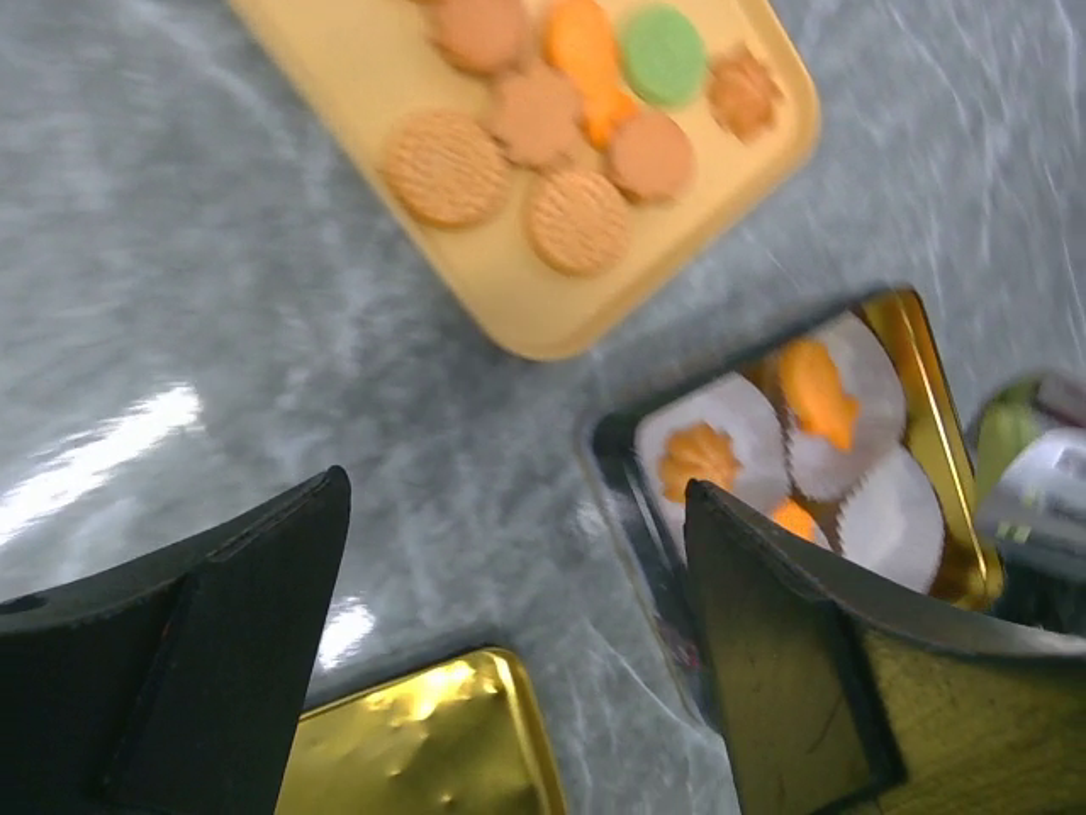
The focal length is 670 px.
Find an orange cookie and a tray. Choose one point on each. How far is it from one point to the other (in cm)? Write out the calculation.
Orange cookie: at (447, 170), depth ≈ 27.0 cm
Tray: at (363, 63), depth ≈ 26.9 cm
Difference in the image plane ≈ 5.5 cm
Depth difference = 27.0 - 26.9 = 0.1 cm
Total distance = √(difference in the image plane² + depth difference²) = √(5.5² + 0.1²) = 5.5 cm
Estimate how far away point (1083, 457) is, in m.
0.182
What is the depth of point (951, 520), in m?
0.352
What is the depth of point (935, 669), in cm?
5.4
